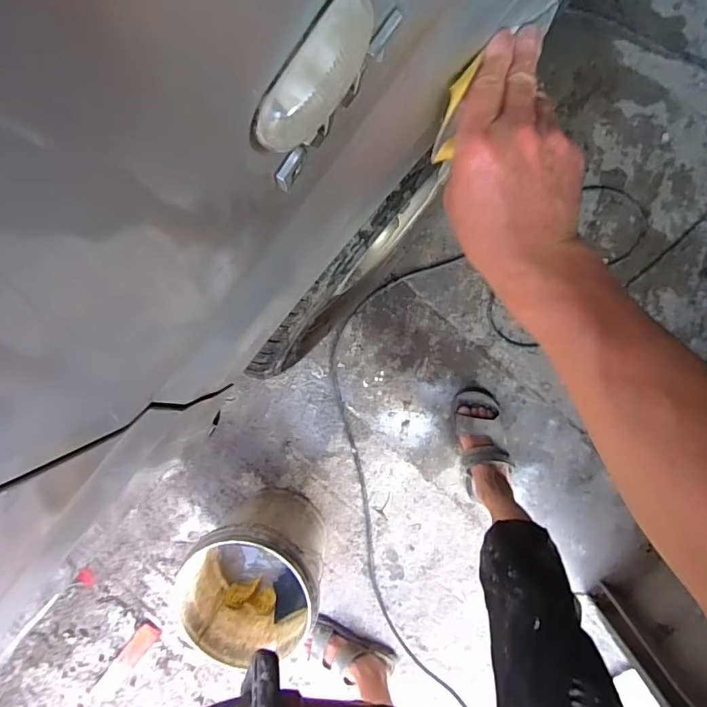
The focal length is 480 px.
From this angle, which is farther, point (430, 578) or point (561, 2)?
point (430, 578)

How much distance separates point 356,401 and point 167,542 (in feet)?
1.873

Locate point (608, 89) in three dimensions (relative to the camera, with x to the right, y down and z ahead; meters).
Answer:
(0.505, -0.521, 0.943)

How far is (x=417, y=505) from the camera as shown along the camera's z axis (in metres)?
1.056

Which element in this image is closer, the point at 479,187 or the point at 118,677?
the point at 479,187

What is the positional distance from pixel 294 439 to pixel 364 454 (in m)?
0.159

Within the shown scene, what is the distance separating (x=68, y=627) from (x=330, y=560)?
0.703 metres

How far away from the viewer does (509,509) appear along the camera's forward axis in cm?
90.4

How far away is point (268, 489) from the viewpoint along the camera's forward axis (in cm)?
107.0

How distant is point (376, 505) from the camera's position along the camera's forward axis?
106.8cm

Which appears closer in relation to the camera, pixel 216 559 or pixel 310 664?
pixel 216 559

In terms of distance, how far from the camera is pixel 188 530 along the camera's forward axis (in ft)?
3.656

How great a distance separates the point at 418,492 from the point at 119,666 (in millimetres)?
888

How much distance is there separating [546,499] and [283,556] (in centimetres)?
57.1

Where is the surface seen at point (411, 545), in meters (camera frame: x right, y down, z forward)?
(0.130, 0.430, 1.071)

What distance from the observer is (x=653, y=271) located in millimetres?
964

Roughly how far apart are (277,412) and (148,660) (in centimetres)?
72.0

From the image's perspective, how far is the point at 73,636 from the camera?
3.955 ft

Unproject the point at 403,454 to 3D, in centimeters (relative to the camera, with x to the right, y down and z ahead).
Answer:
(10.9, 22.0, 104.2)

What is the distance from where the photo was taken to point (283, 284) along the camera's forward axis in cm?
32.3

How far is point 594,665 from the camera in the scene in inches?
21.10

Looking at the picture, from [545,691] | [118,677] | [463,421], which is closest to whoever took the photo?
[545,691]

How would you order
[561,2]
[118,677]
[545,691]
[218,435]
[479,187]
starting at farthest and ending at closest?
[118,677], [218,435], [545,691], [561,2], [479,187]
